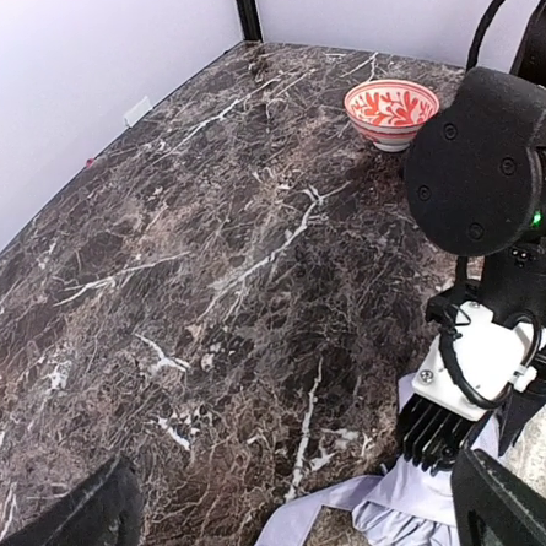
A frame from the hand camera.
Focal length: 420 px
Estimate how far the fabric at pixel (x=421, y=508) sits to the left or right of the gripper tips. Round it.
Probably 0.07 meters right.
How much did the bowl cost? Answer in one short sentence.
I can't tell the bowl's price from the photo.
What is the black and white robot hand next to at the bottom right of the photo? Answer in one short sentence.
The robot hand is next to a pale piece of cloth.
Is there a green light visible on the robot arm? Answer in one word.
Yes
